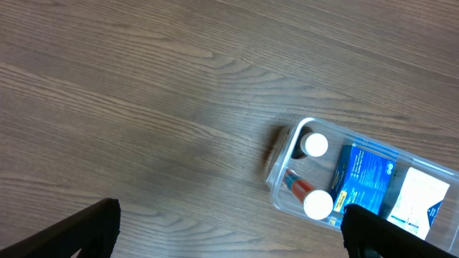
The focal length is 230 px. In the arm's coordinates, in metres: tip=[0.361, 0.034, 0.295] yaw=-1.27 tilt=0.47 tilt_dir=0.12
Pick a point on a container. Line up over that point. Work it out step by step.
Container: pixel (314, 168)
Where the gripper would land: (213, 150)
Gap right in the picture ~ 0.178 m
Gap up in the picture ~ -0.030 m
Picture right, in the arm's axes = (cos(yaw), sin(yaw)) = (cos(-1.27), sin(-1.27)) = (0.296, -0.955)
Picture up, in the arm's axes = (-sin(yaw), cos(yaw)) = (0.955, 0.296)
Move = gap right * picture right + gap up * picture up = 0.178 * (0.296, -0.955) + (-0.030) * (0.955, 0.296) = (0.024, -0.179) m
Goal = tip + move = (0.361, 0.034) + (0.024, -0.179) = (0.385, -0.145) m
Length of the move = sqrt(0.024**2 + (-0.179)**2) = 0.181 m
Lined up before moving (within 0.02 m)? 0.181 >= 0.02, so no
